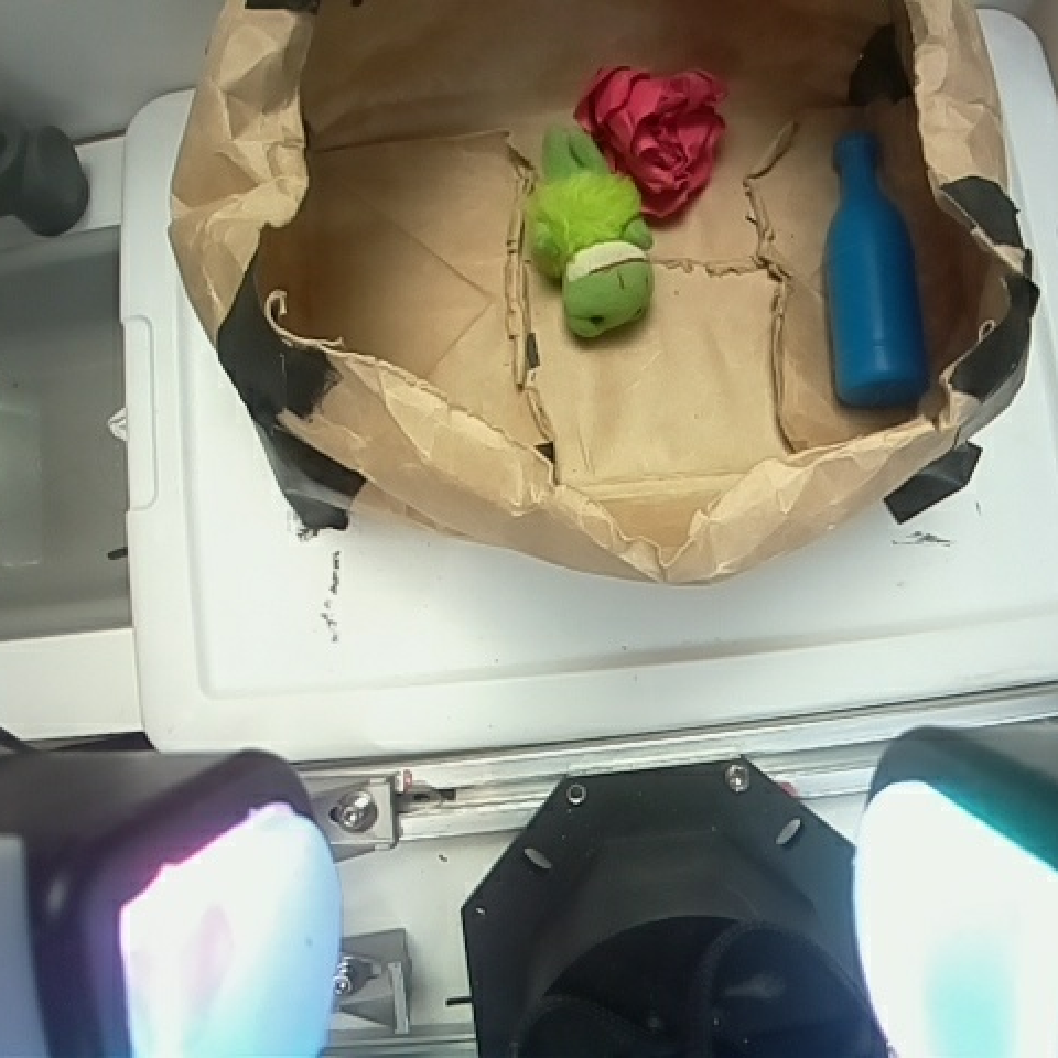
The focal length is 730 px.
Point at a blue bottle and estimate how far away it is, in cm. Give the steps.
Position in the image: (873, 292)
Opposite edges: (825, 273), (913, 267)
Span in pixels = √((913 − 825)² + (273 − 267)²) = 88 px
True span ≈ 3.2 cm
Depth = focal length × true span / span in pixels = 730 × 3.2 / 88 = 26.5 cm
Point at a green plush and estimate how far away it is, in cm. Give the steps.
Position in the image: (589, 232)
Opposite edges: (559, 129), (614, 326)
Span in pixels = √((614 − 559)² + (326 − 129)²) = 205 px
True span ≈ 8.0 cm
Depth = focal length × true span / span in pixels = 730 × 8.0 / 205 = 28.5 cm
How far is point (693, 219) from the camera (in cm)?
30.4
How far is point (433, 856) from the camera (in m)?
0.286
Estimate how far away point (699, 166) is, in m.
0.293
